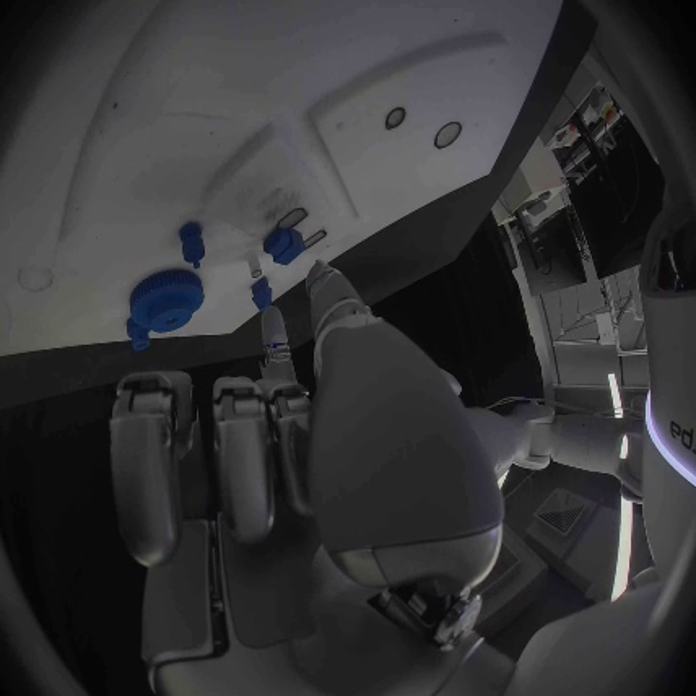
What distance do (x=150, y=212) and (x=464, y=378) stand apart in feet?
4.524

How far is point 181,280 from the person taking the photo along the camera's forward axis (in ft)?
0.407

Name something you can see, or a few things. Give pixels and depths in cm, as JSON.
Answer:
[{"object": "blue knob", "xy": [165, 301], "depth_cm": 12.3}]

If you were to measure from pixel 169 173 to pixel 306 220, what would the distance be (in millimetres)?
96

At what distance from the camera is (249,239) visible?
0.474ft

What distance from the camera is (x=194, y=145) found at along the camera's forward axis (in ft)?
0.210

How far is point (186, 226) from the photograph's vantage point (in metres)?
0.099

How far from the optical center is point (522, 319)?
3.513 ft

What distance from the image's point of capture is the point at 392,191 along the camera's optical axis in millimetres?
164

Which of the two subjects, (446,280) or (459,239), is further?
(446,280)

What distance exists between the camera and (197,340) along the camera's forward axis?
261mm

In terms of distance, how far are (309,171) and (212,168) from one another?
55 mm

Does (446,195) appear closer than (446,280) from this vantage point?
Yes

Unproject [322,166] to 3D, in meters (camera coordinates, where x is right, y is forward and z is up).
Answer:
(-0.013, 0.113, 0.087)

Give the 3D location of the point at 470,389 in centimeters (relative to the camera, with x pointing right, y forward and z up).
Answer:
(72.8, 117.2, -19.0)

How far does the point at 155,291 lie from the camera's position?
111mm

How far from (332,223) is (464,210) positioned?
22.7 cm

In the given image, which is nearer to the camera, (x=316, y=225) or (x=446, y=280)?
(x=316, y=225)
